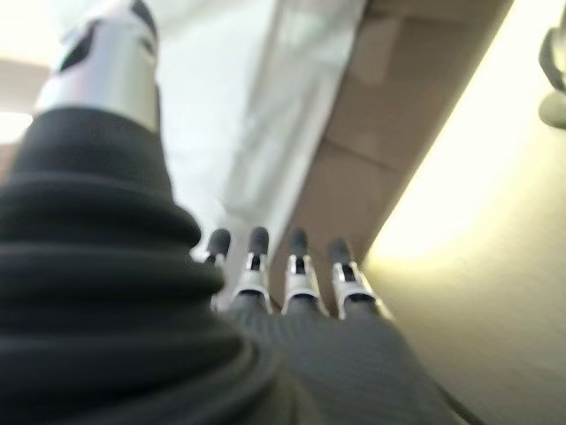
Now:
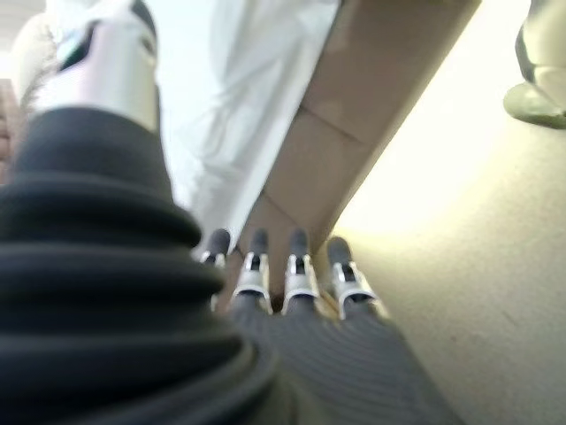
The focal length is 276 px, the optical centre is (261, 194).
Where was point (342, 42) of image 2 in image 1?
[358, 75]
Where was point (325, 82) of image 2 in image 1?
[345, 115]
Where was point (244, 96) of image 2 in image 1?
[264, 136]
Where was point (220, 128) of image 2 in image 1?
[242, 170]
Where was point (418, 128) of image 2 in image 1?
[445, 151]
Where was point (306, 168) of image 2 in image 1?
[333, 202]
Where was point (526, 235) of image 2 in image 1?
out of view
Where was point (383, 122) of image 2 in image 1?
[412, 149]
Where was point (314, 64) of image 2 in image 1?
[331, 98]
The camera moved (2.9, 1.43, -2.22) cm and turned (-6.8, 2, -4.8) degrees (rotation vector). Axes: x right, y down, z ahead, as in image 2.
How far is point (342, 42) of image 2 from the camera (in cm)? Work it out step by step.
Same point in image 1: (358, 75)
Lens distortion: small
Corrected for the turn = (358, 75) rotated by (6.8, -2, 4.8) degrees = (364, 45)
Shift in x = 364 - 342 = 22 px
Pixels from centre = 364 - 261 = 103 px
Depth = (focal length × move right - pixels from centre × move ahead) / shift = (276 × 2.9 - 103 × (-2.22)) / 22 = (800.4 - (-228.66)) / 22 = 1029.06 / 22 = 46.8 cm
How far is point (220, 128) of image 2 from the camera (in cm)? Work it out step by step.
Same point in image 1: (242, 170)
Lens distortion: small
Corrected for the turn = (242, 170) rotated by (6.8, -2, 4.8) degrees = (235, 134)
Shift in x = 235 - 220 = 15 px
Pixels from centre = 235 - 261 = -26 px
Depth = (focal length × move right - pixels from centre × move ahead) / shift = (276 × 2.9 - (-26) × (-2.22)) / 15 = (800.4 - 57.72) / 15 = 742.68 / 15 = 49.5 cm
